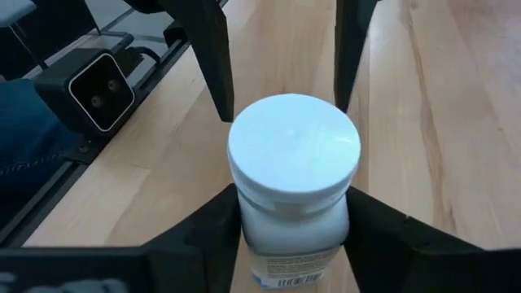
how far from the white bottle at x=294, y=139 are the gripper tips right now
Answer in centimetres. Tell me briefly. The straight-line distance between the gripper tips and the white bottle at x=294, y=139 is 3.8 centimetres.
